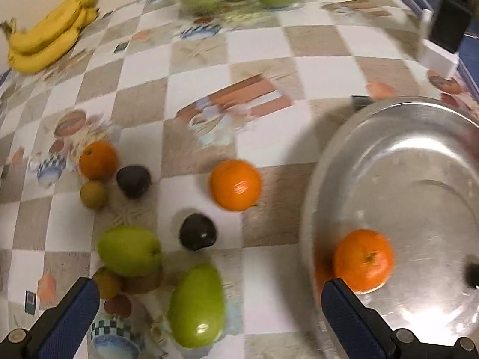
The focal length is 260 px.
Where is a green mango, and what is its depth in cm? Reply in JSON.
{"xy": [197, 306], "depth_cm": 14.9}
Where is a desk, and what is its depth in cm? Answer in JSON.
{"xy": [296, 339], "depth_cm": 15.4}
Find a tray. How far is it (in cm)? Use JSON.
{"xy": [424, 167], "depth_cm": 16.0}
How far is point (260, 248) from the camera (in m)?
0.18
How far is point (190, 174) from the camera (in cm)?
21.3
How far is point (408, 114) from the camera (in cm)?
15.4
